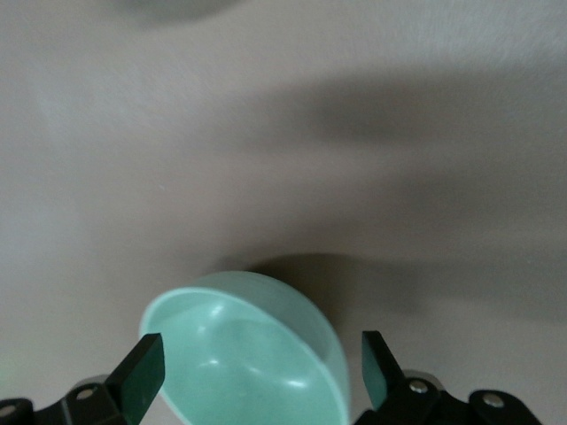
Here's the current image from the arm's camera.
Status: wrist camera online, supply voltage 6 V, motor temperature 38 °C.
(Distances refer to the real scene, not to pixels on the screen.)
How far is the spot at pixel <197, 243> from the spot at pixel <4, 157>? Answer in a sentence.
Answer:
As the crow flies, the spot at pixel <197, 243> to the spot at pixel <4, 157> is 0.20 metres.
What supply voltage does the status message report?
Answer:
The reported supply voltage is 6 V.
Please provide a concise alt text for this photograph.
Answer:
A mint-green bowl rests on a pale, plain surface near a black robotic gripper.
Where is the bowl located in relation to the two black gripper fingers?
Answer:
Between the two fingers
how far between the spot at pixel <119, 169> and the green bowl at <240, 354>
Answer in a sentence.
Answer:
distance from the spot at pixel <119, 169> to the green bowl at <240, 354> is roughly 0.16 metres
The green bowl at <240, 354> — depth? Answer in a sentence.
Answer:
The green bowl at <240, 354> sits 0.25 metres from the camera.
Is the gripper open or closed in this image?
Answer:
The gripper is open.
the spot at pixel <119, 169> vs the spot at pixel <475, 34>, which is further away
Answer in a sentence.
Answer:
Comparing the spot at pixel <119, 169> with the spot at pixel <475, 34>, the object at greater depth is the spot at pixel <119, 169>.
